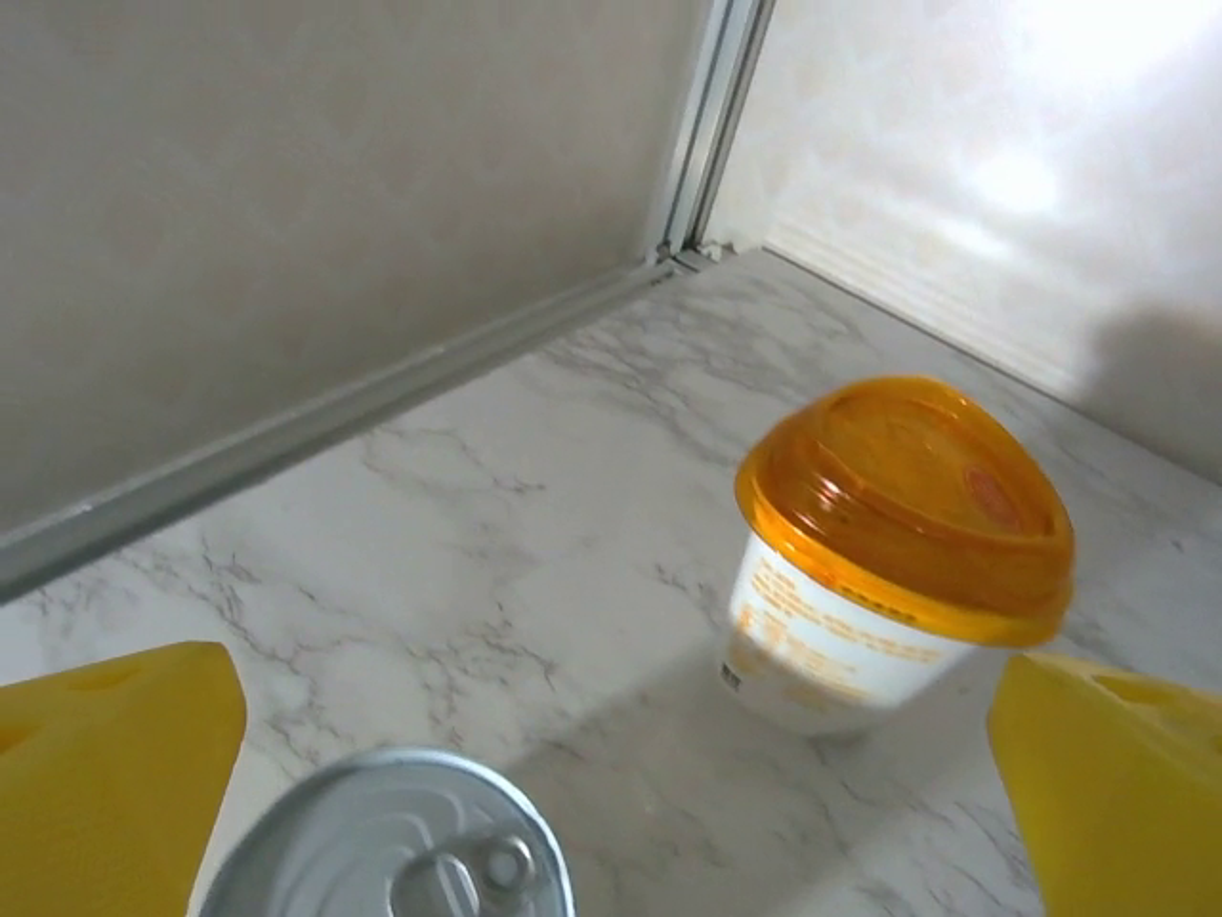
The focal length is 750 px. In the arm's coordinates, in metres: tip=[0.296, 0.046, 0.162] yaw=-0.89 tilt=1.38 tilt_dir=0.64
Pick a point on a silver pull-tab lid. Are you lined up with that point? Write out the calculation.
Silver pull-tab lid: pixel (392, 851)
Going straight down, the gripper lands: below the image
Error right in the image: about -0.029 m
Error up in the image: about 0.012 m
Image right, in the arm's axes = (cos(yaw), sin(yaw)) = (cos(-0.89), sin(-0.89)) = (0.629, -0.777)
Image up, in the arm's axes = (-sin(yaw), cos(yaw)) = (0.777, 0.629)
Move = error right * image right + error up * image up = -0.029 * (0.629, -0.777) + 0.012 * (0.777, 0.629) = (-0.009, 0.030) m
New position = tip + move = (0.296, 0.046) + (-0.009, 0.030) = (0.287, 0.076) m
Length of the move = sqrt((-0.009)^2 + 0.030^2) = 0.031 m
Lined up (within 0.02 m)? 0.031 >= 0.02, so no
